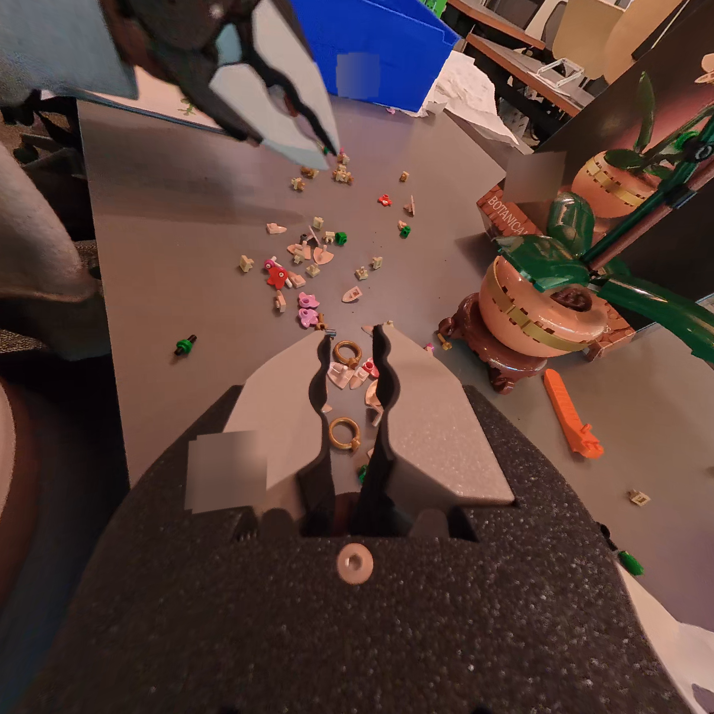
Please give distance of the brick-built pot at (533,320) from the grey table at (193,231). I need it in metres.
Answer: 0.24 m.
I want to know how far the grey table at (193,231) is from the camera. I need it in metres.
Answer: 0.22 m.
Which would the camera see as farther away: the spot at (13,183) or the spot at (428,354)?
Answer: The spot at (13,183).
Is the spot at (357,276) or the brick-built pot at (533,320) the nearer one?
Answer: The brick-built pot at (533,320).
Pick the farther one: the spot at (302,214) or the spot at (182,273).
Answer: The spot at (302,214).
